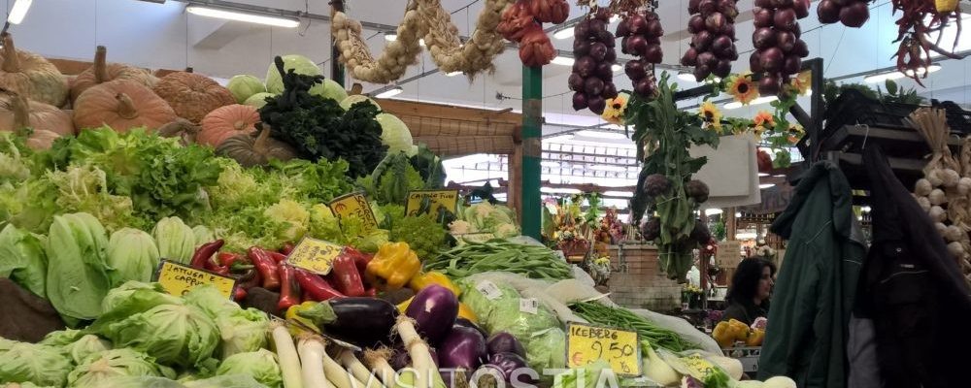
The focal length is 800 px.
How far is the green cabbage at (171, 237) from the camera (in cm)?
245.7
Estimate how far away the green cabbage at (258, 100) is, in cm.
431.6
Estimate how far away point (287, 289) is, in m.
2.31
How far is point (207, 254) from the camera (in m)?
2.38
